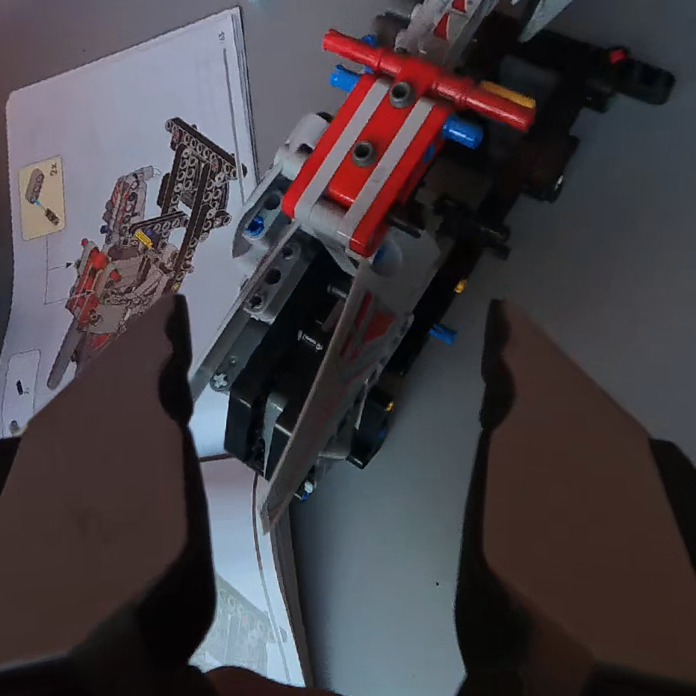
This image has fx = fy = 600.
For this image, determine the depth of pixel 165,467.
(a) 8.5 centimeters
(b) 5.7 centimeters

a

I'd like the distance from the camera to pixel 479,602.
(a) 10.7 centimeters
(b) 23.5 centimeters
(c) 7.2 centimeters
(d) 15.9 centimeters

c

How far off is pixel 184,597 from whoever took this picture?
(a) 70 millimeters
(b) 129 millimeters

a

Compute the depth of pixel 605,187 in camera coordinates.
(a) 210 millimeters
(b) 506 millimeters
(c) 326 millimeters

a

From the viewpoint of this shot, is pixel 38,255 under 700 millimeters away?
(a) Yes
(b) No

a

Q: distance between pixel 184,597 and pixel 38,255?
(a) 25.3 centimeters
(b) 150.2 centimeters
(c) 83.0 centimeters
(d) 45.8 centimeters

a

